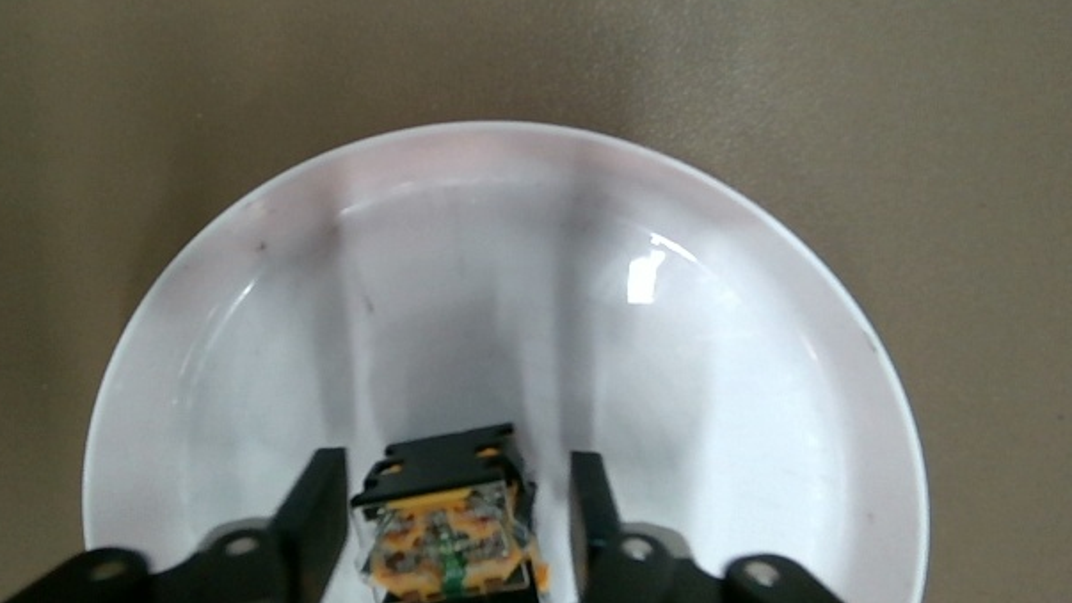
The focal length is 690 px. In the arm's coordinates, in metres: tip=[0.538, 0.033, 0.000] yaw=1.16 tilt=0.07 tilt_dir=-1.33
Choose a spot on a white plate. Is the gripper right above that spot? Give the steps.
White plate: pixel (560, 281)
Where the gripper would land: (462, 489)
Offset right in the image ≈ 0.024 m
Offset up in the image ≈ 0.051 m
Image right, in the arm's axes = (cos(yaw), sin(yaw)) = (cos(1.16), sin(1.16)) = (0.399, 0.917)
Image up, in the arm's axes = (-sin(yaw), cos(yaw)) = (-0.917, 0.399)
Move = offset right · image right + offset up · image up = 0.024 · (0.399, 0.917) + 0.051 · (-0.917, 0.399) = (-0.037, 0.042) m
New position = tip + move = (0.538, 0.033) + (-0.037, 0.042) = (0.501, 0.075) m
Distance to move = √((-0.037)² + 0.042²) = 0.056 m
Lined up (within 0.02 m)? 0.056 ≥ 0.02, so no
